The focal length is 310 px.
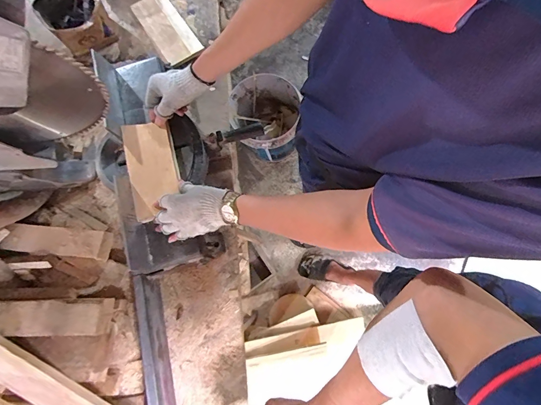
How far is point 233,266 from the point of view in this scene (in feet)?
2.176

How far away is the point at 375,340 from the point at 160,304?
46.0 centimetres

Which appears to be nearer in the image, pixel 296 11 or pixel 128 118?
pixel 296 11

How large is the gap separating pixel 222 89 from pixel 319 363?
39.11 inches

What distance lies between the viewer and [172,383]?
0.620 meters

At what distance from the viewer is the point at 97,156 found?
0.663 metres

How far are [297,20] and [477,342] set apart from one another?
46.9 cm

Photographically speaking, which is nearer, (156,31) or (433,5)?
(433,5)

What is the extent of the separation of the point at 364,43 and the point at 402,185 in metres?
0.137

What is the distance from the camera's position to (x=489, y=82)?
157mm

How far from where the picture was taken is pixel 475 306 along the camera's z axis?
268mm

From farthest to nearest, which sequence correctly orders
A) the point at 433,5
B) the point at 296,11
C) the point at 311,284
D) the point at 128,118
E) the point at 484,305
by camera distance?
the point at 311,284
the point at 128,118
the point at 296,11
the point at 484,305
the point at 433,5

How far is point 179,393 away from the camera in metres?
0.631

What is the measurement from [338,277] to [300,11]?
102.5cm

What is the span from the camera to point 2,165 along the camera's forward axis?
1.672ft

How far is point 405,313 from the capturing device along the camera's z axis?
0.310 meters

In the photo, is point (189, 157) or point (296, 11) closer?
point (296, 11)

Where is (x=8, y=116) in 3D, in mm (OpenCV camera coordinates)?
(-336, -114, 430)

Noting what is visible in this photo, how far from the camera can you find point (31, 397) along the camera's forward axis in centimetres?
55.2

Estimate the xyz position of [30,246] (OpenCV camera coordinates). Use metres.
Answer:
(-0.429, 0.077, 0.613)

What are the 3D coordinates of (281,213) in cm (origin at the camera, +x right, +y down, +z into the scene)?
(1.9, 1.5, 44.2)

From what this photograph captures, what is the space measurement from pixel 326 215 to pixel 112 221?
45.4cm

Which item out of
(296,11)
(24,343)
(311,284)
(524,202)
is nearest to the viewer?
(524,202)
